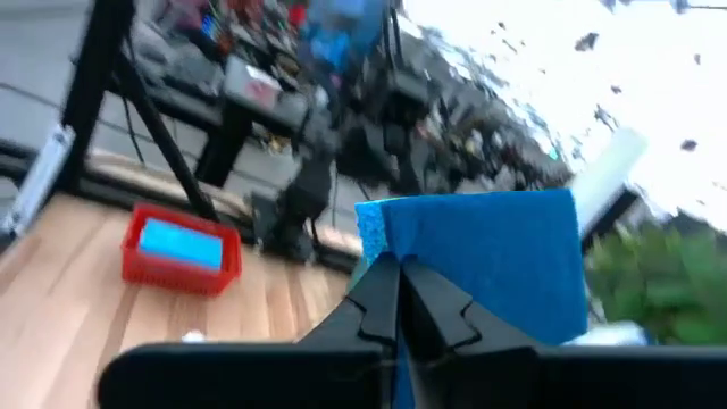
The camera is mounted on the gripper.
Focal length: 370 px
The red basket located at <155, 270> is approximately 15 centimeters in width.
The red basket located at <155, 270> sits 48 centimeters from the camera.
